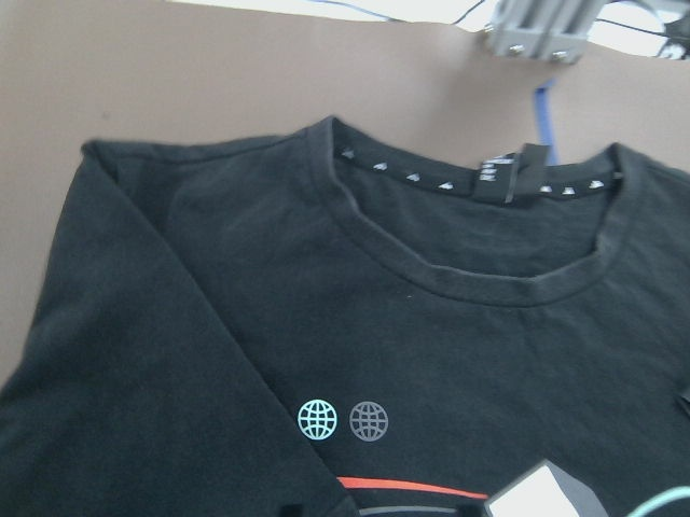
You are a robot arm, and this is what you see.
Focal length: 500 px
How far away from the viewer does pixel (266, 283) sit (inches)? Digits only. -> 10.1
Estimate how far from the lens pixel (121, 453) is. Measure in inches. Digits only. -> 8.2
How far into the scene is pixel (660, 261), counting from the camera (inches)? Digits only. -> 11.3
